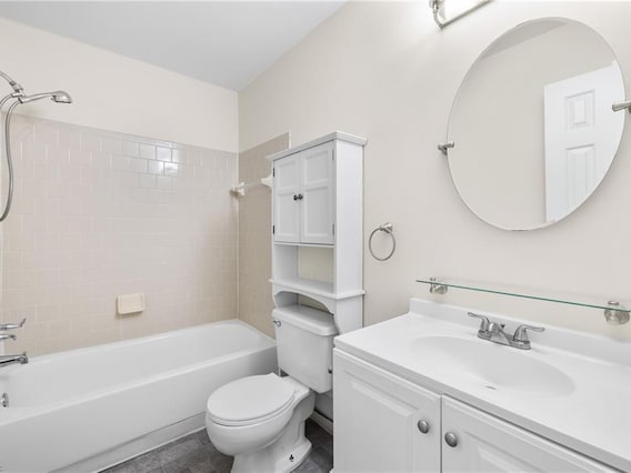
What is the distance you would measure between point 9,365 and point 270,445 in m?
1.61

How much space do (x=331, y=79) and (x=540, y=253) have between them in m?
1.50

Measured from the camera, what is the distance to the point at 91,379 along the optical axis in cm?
210

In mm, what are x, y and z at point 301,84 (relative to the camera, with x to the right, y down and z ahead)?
(-96, -1071, 2112)

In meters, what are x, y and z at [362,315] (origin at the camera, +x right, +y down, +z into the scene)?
(0.27, 0.45, 1.68)

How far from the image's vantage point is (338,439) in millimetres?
1165

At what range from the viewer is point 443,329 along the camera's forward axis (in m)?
1.22

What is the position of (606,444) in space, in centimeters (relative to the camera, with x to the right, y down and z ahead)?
(56, 40, 57)

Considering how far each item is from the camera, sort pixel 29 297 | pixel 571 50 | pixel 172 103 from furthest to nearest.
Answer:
pixel 172 103 → pixel 29 297 → pixel 571 50

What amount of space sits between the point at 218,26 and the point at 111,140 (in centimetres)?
115

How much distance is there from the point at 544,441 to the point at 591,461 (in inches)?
3.0

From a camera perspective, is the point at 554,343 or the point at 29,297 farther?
the point at 29,297

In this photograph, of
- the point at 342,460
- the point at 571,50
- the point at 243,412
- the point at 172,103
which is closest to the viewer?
the point at 571,50

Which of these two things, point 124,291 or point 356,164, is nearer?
point 356,164

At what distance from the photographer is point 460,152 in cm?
125

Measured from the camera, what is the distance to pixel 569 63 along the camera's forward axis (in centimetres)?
98

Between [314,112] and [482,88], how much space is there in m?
1.08

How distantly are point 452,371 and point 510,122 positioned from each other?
95 centimetres

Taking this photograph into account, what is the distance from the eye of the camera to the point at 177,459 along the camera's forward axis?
5.60 feet

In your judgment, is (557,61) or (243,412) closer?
(557,61)

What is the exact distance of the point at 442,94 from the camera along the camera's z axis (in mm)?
1314

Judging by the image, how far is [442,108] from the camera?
131 centimetres

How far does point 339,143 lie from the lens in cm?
154
